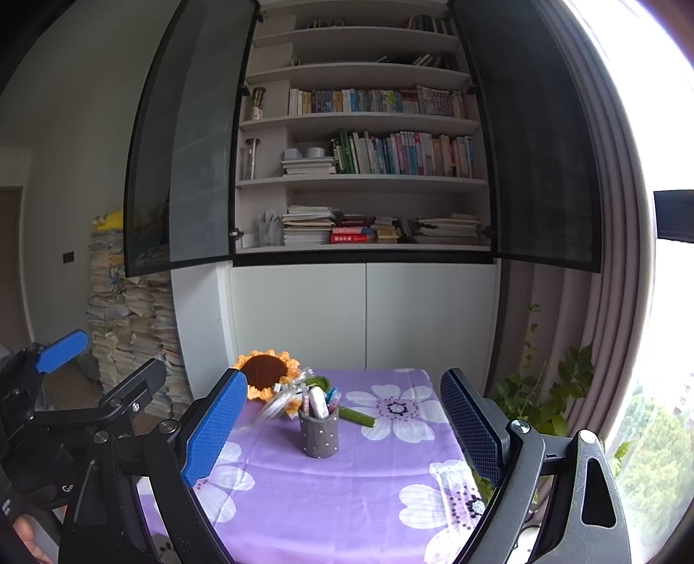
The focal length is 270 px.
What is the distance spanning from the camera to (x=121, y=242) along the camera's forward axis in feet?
3.53

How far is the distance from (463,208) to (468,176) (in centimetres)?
20.3

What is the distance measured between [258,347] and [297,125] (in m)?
0.93

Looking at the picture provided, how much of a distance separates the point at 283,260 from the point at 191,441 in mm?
937

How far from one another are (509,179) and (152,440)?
1108 mm

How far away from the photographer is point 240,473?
37.2 centimetres

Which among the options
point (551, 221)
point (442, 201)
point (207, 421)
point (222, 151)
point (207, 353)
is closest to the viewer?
point (207, 421)

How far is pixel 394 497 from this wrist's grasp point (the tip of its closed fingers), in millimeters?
356

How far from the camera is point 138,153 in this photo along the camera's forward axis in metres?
0.43

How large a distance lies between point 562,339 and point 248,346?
1.14 meters

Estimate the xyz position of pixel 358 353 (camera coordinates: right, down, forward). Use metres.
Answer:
(0.054, 0.218, 1.012)

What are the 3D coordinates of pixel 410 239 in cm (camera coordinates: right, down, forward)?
(26.9, -23.3, 105.6)

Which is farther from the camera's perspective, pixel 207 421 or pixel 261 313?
pixel 261 313

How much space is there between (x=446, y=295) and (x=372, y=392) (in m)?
0.49

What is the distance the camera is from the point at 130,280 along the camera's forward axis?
1.02 metres

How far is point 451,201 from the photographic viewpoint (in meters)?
1.19

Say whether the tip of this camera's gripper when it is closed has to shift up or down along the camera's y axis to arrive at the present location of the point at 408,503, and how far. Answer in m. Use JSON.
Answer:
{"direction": "down", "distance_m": 0.285}

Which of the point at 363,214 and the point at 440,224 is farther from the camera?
the point at 363,214

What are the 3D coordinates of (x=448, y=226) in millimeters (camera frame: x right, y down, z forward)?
(433, -294, 1030)

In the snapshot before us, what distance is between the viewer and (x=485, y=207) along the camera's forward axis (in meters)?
0.94

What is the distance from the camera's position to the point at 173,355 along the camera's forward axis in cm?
108.5

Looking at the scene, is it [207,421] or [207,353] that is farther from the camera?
[207,353]

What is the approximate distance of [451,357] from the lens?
1.01 m

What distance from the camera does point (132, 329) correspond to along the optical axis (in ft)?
3.54

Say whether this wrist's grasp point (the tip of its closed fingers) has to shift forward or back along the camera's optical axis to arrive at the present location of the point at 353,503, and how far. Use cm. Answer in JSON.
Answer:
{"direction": "forward", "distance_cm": 19.7}

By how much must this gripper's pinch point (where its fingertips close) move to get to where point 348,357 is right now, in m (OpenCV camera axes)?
(0.011, 0.199, 0.887)

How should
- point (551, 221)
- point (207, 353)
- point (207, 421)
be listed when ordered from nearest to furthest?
point (207, 421) → point (551, 221) → point (207, 353)
